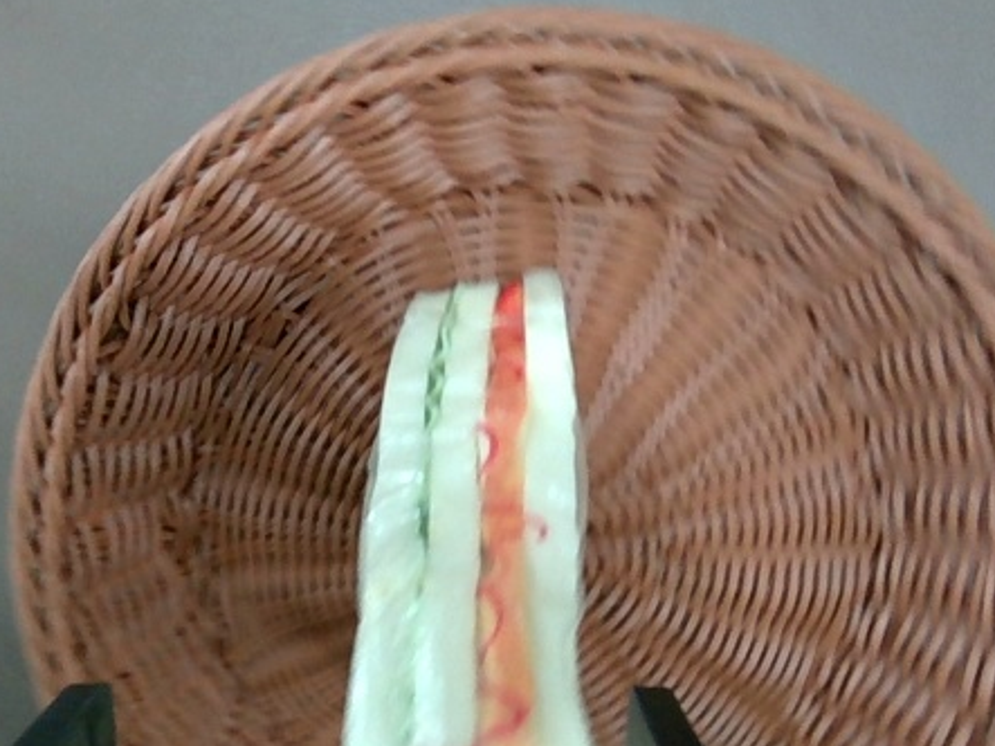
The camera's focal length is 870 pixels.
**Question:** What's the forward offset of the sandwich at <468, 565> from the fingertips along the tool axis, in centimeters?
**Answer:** Roughly 3.4cm ahead of the tips.

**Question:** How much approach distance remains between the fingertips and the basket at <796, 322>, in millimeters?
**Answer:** 113mm or so.

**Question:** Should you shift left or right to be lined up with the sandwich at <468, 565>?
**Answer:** Right!

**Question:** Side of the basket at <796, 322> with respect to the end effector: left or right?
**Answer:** Pretty sure it's right.

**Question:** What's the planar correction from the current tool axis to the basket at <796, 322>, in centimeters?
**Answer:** Move the gripper 12.1cm to the right and 6.4cm up.

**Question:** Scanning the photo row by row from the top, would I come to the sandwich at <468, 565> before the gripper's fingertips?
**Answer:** Yes.

